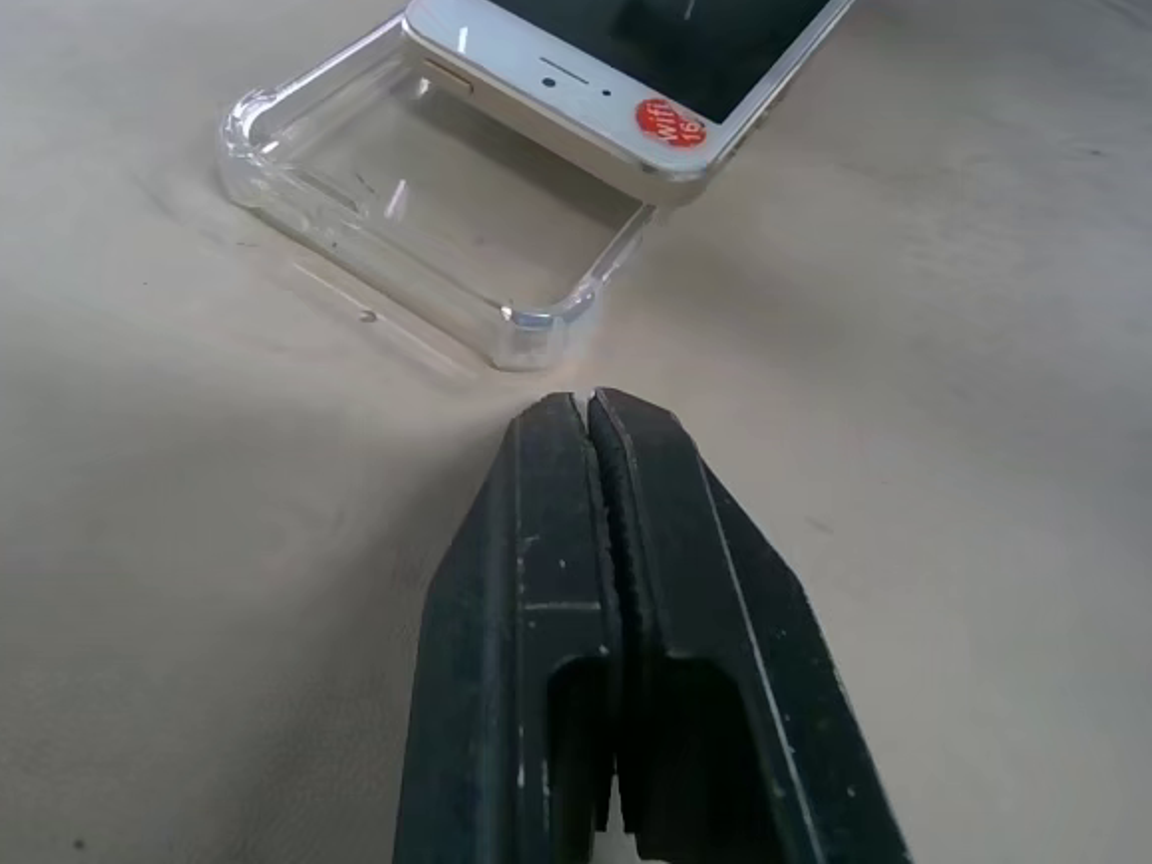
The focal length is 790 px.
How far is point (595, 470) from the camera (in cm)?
8.2
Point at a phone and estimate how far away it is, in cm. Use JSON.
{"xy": [627, 36], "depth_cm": 12.3}
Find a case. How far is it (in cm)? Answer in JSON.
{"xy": [460, 217], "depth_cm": 11.8}
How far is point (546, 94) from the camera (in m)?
0.113
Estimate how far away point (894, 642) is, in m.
0.092
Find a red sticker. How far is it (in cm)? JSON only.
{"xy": [659, 118], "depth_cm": 11.4}
